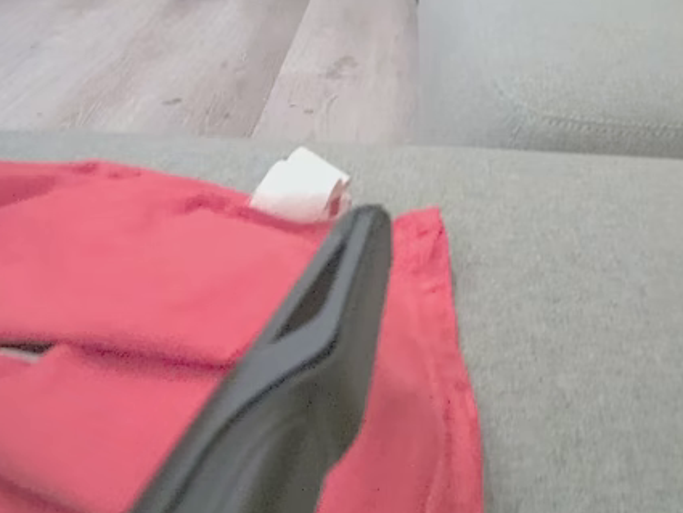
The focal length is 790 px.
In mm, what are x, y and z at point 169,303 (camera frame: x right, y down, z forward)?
(-46, 12, 239)

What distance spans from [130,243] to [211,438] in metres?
0.205

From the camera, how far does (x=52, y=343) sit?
0.237 m

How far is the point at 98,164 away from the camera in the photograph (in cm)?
34.6

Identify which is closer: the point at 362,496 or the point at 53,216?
the point at 362,496

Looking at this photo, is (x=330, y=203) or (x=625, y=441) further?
(x=330, y=203)

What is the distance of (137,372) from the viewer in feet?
0.729

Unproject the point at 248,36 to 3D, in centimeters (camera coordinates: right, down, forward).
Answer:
(-19.4, -46.9, 172.7)

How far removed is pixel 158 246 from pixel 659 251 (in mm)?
199

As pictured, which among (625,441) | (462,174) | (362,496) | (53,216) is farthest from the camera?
(462,174)

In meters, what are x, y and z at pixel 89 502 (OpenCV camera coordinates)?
(-0.052, 0.052, 0.191)

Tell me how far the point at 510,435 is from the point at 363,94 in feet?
4.213

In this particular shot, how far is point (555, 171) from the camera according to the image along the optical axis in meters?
0.402

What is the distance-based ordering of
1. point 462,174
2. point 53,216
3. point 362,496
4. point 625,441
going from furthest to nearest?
point 462,174
point 53,216
point 625,441
point 362,496

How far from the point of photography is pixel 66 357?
0.230 metres

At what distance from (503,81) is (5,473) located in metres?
0.515

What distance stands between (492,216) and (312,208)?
9.1 centimetres

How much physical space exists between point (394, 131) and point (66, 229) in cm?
107.3

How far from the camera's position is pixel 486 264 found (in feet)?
1.037

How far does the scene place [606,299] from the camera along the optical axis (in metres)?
0.294

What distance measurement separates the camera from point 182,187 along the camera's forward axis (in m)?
0.315

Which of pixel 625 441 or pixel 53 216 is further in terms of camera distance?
pixel 53 216

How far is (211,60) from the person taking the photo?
160.0cm
